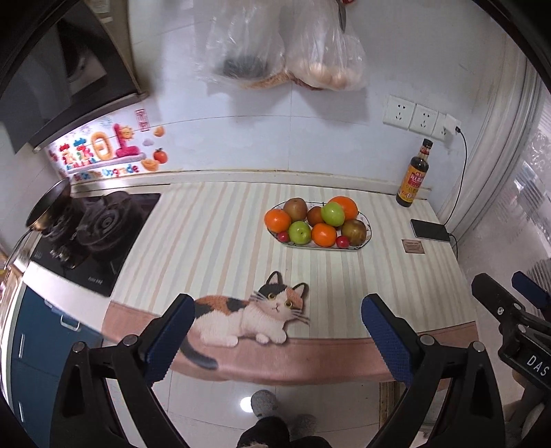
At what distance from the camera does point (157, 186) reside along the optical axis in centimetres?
69.2

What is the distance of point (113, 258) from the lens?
0.482 metres

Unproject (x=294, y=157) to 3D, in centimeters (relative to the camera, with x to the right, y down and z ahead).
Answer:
(5.3, -23.6, 62.0)

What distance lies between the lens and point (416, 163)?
51.6 cm

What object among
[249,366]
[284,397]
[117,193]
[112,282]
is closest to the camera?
[249,366]

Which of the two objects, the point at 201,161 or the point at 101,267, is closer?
the point at 101,267

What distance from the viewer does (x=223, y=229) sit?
55.9 cm

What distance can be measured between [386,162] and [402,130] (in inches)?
4.93

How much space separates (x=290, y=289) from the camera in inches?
17.69

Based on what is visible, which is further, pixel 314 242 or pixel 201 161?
pixel 201 161

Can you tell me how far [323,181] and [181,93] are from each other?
1.724 feet

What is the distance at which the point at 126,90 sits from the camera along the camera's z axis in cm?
34.9

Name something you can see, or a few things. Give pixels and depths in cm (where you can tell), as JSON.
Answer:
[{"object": "gas stove", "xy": [93, 224]}, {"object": "soy sauce bottle", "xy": [412, 176], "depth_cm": 54.6}, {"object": "oval patterned plate", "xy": [369, 235], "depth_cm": 51.5}, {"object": "charging phone", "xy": [430, 230], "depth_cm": 55.6}]

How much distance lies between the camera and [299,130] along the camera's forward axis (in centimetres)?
54.5

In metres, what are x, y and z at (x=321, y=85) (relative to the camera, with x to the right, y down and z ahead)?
(0.096, -0.320, 0.366)

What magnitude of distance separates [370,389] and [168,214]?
1296 millimetres

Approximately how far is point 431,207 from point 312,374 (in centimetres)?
76.3

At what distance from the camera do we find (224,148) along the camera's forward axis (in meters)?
0.606
